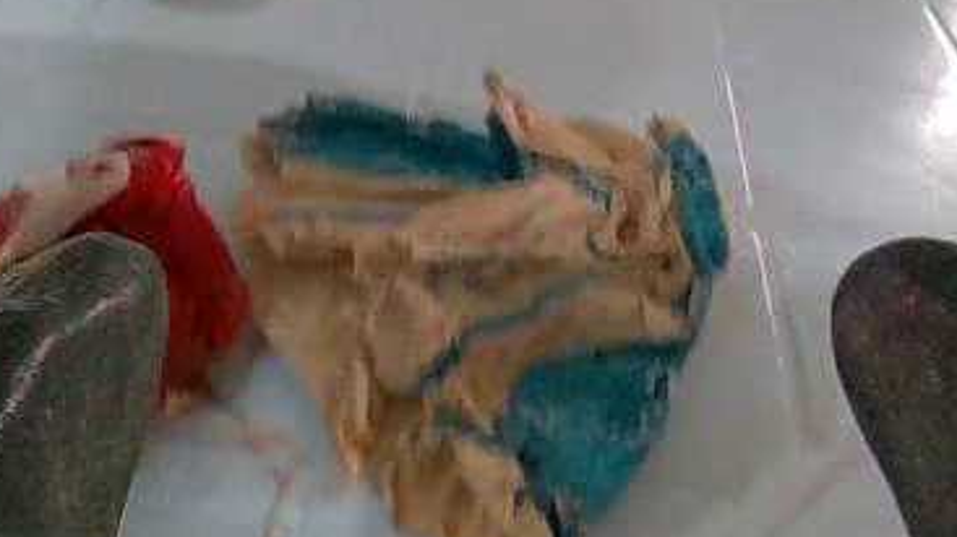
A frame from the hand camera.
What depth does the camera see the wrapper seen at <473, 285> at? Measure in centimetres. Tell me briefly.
Measured from the camera, the wrapper seen at <473, 285> is 21 cm away.
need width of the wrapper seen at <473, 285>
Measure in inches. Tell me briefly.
The physical width of the wrapper seen at <473, 285> comes out to 4 in.
